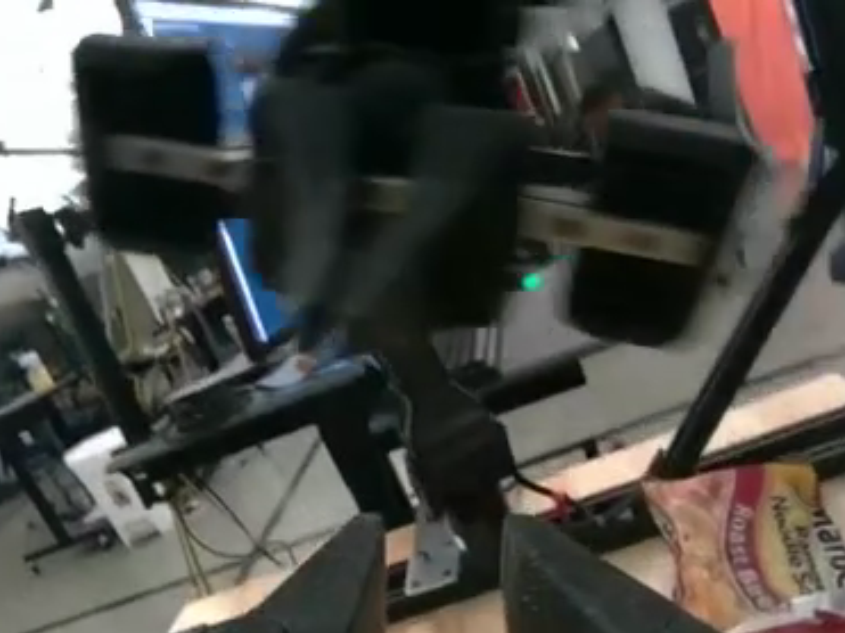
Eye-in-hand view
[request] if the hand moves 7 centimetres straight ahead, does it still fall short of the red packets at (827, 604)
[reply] Yes
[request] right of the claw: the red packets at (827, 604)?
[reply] Yes
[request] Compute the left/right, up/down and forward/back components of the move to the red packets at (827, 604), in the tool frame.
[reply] Right by 17.1 centimetres, down by 11.7 centimetres, forward by 15.6 centimetres
